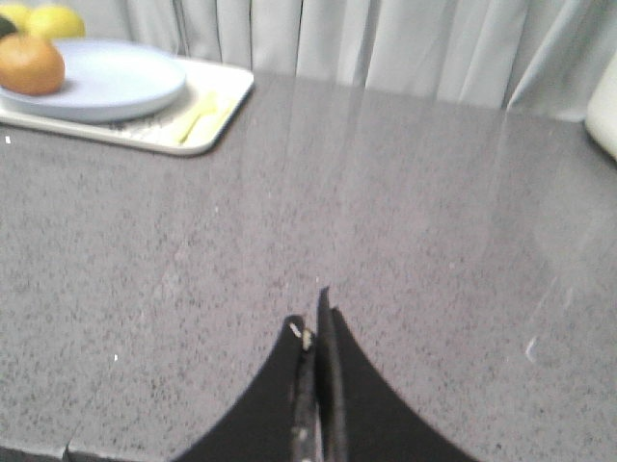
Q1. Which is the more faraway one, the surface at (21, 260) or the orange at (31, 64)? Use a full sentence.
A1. Out of the surface at (21, 260) and the orange at (31, 64), the one further from the camera is the orange at (31, 64).

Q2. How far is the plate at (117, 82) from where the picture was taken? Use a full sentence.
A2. Seen from the camera, the plate at (117, 82) lies at a depth of 0.640 m.

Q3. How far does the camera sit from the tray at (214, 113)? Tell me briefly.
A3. The depth of the tray at (214, 113) is 0.585 m.

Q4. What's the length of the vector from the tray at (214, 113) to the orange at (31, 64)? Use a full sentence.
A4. The vector from the tray at (214, 113) to the orange at (31, 64) has a length of 0.201 m.

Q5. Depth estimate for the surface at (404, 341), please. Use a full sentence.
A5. Along the camera's viewing axis, the surface at (404, 341) is 0.329 m out.

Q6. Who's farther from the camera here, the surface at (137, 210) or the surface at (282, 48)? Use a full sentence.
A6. Between the surface at (137, 210) and the surface at (282, 48), the one lying at greater depth is the surface at (282, 48).

